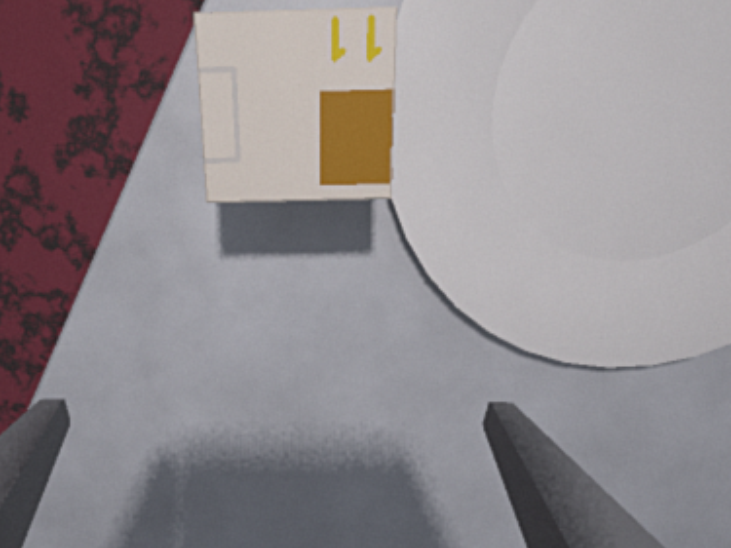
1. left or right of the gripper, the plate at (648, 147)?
right
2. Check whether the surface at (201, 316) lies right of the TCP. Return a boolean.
false
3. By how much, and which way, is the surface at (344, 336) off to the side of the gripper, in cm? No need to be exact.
right 3 cm
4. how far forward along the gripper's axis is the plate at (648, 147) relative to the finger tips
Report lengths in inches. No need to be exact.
roughly 7 in
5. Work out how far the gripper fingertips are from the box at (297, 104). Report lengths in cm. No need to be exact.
roughly 12 cm
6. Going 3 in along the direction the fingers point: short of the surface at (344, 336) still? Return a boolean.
true
